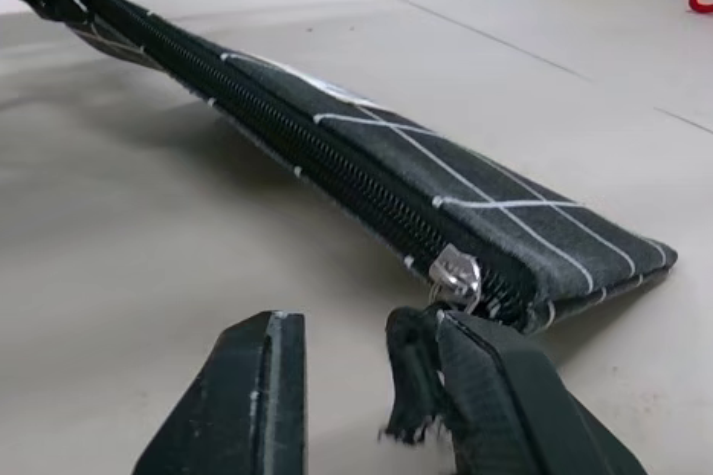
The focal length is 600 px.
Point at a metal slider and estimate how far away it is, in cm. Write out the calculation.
Position in the image: (455, 278)
Edge pixels: (431, 268), (479, 284)
Size in pixels = sqrt((479 - 431)^2 + (284 - 268)^2) = 51 px
Actual size ≈ 1.1 cm
Distance from the camera = focal length * actual size / size in pixels = 600 * 1.1 / 51 = 12.9 cm
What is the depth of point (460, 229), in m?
0.13
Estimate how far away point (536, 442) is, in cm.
6.2
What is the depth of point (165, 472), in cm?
6.3
